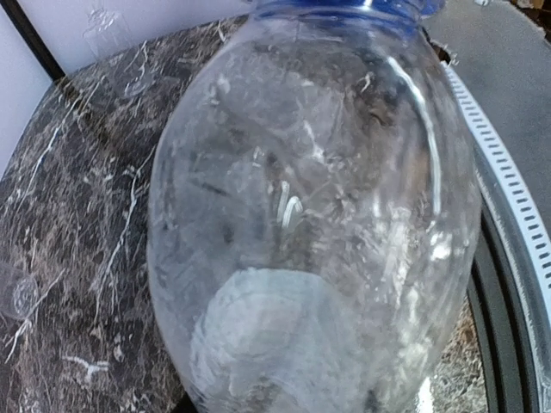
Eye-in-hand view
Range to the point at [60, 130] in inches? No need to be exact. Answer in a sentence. From where the picture was taken, the point at [60, 130] is about 17 inches away.
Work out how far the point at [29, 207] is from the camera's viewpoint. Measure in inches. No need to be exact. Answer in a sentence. The camera is separated from the point at [29, 207] by 14 inches.
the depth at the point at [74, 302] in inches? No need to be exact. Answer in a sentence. The depth of the point at [74, 302] is 11 inches.
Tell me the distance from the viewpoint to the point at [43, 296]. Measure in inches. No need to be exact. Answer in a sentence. From where the picture was taken, the point at [43, 296] is about 11 inches away.
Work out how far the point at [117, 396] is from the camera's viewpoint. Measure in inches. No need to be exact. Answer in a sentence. Along the camera's viewing axis, the point at [117, 396] is 9 inches out.
